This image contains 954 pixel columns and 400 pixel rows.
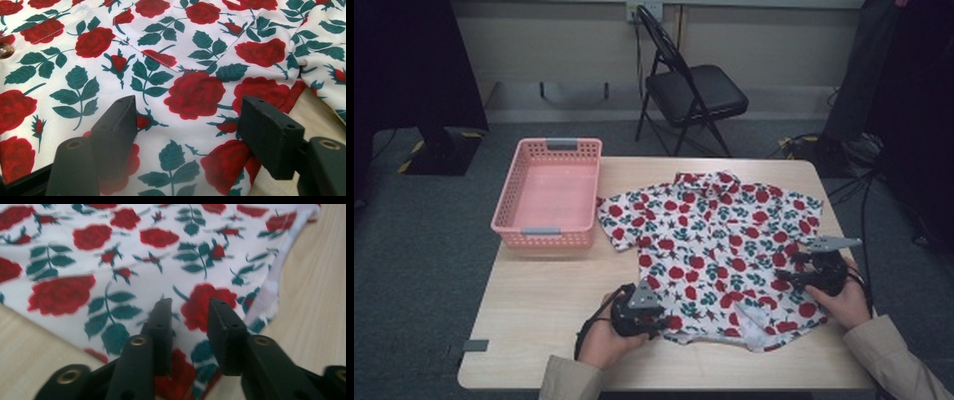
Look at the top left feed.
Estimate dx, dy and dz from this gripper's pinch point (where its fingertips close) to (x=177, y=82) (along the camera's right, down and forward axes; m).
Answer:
(-0.006, -0.017, 0.010)

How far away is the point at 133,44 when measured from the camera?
14.2 cm

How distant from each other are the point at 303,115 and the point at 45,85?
0.564 feet

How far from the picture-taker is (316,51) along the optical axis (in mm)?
125

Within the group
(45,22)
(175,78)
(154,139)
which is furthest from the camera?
(45,22)

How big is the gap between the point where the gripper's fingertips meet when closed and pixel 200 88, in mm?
17

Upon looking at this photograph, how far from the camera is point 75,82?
4.87 inches

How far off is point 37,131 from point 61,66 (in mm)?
50

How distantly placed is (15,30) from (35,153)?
4.74 inches

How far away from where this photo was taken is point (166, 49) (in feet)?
0.453

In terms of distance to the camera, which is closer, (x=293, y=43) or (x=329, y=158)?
(x=329, y=158)

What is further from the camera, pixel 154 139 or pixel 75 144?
pixel 154 139

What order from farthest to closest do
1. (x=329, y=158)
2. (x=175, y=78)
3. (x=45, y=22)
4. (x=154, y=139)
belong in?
1. (x=45, y=22)
2. (x=175, y=78)
3. (x=154, y=139)
4. (x=329, y=158)

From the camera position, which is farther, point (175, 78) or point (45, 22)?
point (45, 22)

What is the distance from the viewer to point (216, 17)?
157 mm

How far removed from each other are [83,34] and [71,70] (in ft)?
0.130

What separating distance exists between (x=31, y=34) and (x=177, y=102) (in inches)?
5.35

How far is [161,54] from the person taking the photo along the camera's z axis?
136 mm

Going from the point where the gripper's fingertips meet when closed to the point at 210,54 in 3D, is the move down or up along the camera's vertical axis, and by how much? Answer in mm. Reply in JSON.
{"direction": "up", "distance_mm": 39}

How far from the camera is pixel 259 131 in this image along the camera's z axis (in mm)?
74

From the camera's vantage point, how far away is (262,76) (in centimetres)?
11.8

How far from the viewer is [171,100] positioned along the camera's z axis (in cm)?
11.6

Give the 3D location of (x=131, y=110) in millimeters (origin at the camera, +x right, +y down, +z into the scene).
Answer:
(-20, 6, 86)

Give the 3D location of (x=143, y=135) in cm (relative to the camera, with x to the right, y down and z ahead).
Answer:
(-1.7, 2.2, 10.4)

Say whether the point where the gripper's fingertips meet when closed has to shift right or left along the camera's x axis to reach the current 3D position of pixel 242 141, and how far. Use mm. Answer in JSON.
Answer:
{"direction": "right", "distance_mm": 30}

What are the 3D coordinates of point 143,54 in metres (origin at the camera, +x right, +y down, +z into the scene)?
(-0.023, -0.033, 0.136)

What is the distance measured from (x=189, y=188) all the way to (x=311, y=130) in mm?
80
